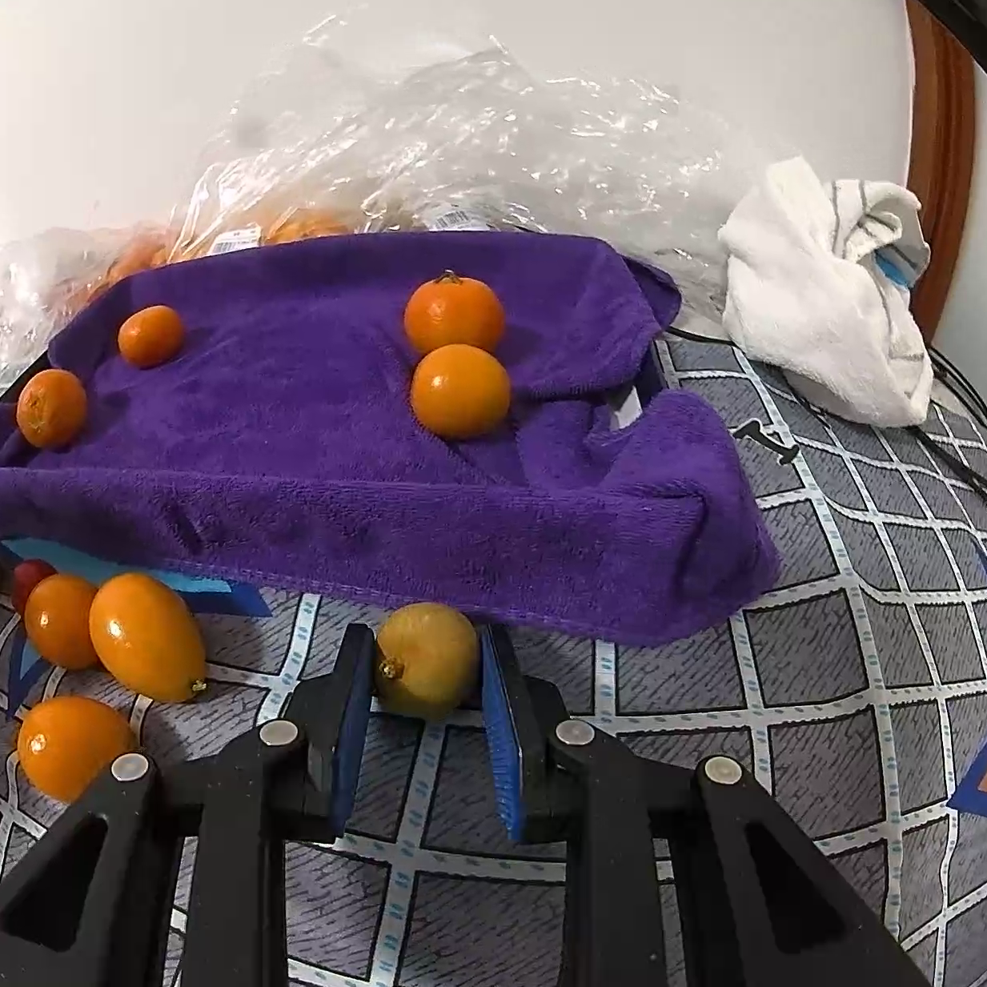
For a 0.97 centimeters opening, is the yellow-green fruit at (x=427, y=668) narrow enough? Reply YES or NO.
NO
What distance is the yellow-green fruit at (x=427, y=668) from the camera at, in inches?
4.0 inches
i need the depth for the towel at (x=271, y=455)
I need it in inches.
7.1 inches
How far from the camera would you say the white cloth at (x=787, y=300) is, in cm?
16.9 centimeters
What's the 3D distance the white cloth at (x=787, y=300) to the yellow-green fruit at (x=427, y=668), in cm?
22.6 centimeters
